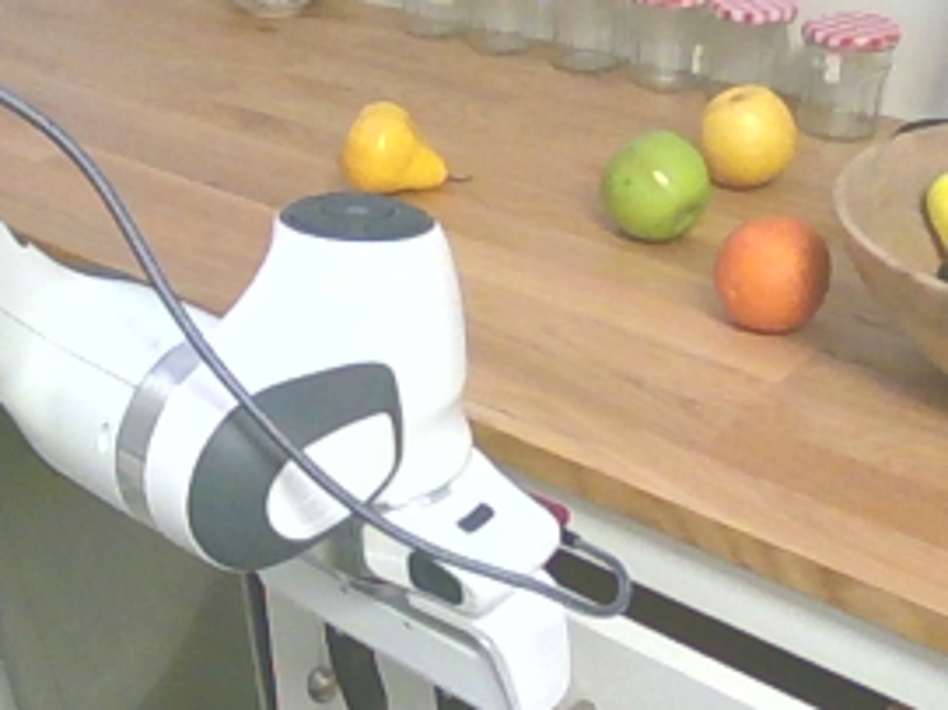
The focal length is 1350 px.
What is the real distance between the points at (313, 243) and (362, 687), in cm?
30.4
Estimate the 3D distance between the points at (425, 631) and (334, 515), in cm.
14.1
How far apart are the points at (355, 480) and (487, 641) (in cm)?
11.8
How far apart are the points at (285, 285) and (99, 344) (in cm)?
8.5
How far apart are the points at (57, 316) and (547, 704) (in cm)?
29.3
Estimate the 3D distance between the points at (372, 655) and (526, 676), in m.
0.139
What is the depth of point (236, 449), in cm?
51.9
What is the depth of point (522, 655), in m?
0.629
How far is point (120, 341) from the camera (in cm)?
56.7
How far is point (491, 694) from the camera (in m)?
0.656
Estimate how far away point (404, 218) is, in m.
0.572
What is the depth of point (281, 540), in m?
0.539
